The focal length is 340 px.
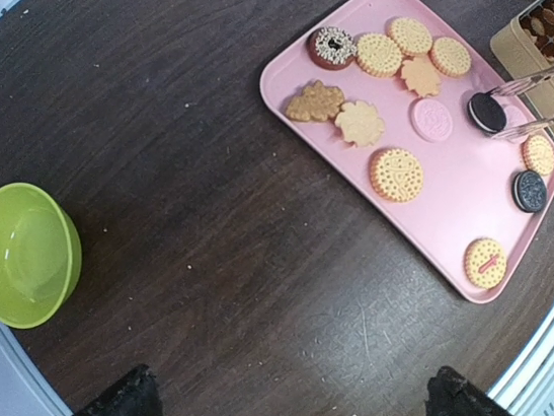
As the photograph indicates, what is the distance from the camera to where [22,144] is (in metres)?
0.27

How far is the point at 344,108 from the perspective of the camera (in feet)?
0.93

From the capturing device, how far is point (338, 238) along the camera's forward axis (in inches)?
11.17

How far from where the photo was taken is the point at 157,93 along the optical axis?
0.948 ft

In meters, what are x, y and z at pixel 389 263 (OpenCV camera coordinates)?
(0.098, 0.048, 0.284)

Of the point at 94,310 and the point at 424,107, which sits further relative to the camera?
the point at 424,107

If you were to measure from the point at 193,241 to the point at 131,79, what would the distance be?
16.5 cm

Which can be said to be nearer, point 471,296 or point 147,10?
point 471,296

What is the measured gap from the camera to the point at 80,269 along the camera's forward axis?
0.25 meters

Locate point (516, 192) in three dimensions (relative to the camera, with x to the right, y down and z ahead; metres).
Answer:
(0.246, -0.017, 0.292)

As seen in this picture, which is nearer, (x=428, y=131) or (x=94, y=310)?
(x=94, y=310)

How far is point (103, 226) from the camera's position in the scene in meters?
0.27

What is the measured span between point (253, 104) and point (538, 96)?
1.083 ft

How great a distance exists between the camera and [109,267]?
0.875 ft

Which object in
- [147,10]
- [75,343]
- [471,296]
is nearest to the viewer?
[75,343]

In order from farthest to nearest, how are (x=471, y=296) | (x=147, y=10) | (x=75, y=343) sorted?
(x=147, y=10) > (x=471, y=296) > (x=75, y=343)

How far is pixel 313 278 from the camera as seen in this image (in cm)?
27.8

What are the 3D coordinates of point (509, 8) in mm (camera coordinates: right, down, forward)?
(320, -279, 342)

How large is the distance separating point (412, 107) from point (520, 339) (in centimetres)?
27.2

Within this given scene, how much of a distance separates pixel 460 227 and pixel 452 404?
0.25 m

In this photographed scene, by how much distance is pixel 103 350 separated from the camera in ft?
0.84

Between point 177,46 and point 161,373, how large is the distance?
29.9 centimetres

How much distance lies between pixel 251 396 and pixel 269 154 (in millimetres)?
208
